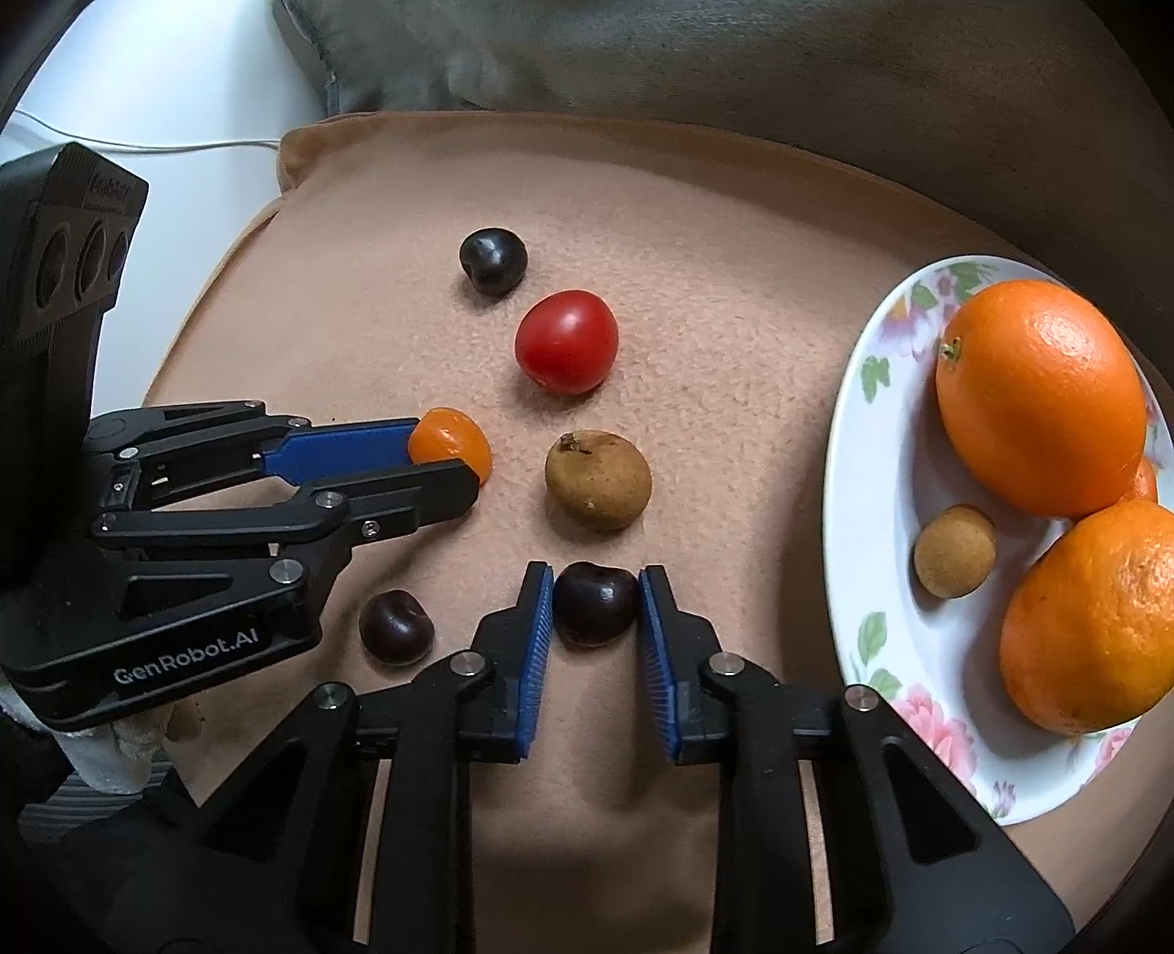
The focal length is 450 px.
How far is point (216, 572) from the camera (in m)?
0.062
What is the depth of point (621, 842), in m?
0.102
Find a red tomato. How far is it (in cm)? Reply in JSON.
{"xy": [569, 339], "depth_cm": 13.0}
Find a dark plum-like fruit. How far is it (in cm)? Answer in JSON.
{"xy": [596, 601], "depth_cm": 11.4}
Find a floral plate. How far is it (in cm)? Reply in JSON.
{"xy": [923, 650], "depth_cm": 8.9}
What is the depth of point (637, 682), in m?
0.118
